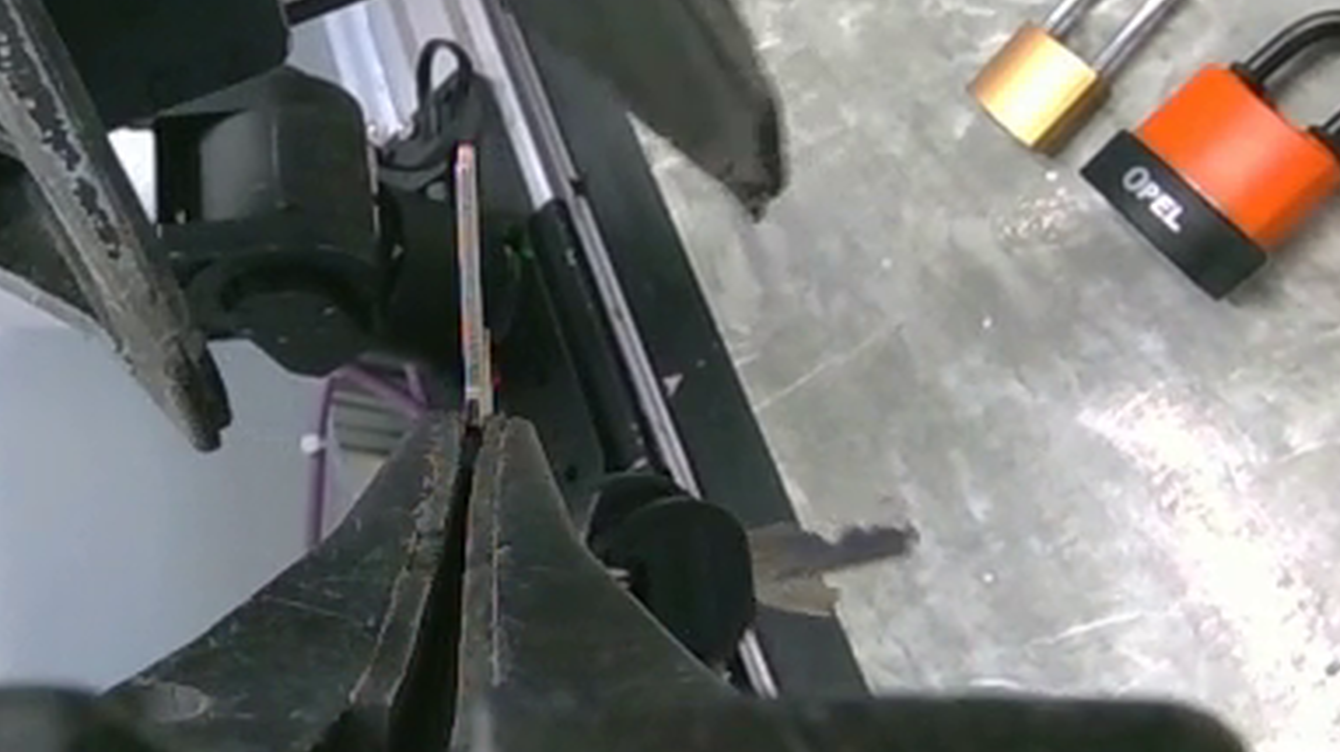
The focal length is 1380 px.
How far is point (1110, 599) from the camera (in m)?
0.344
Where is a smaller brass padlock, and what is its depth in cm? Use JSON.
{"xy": [1040, 85], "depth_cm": 37.8}
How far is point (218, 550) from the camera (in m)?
0.638
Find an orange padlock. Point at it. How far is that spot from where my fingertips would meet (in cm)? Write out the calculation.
Where the fingertips would meet: pixel (475, 443), depth ≈ 14.9 cm
Orange padlock: pixel (1219, 176), depth ≈ 32.7 cm
Forward = object depth - fingertip depth = 32.7 - 14.9 = 17.8 cm
Right of the fingertips ≈ 17.1 cm
Down from the fingertips ≈ -4.1 cm
Distance = √(forward² + right² + down²) = √(17.8² + 17.1² + (-4.1)²) = 25.0 cm
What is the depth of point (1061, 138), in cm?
38.3
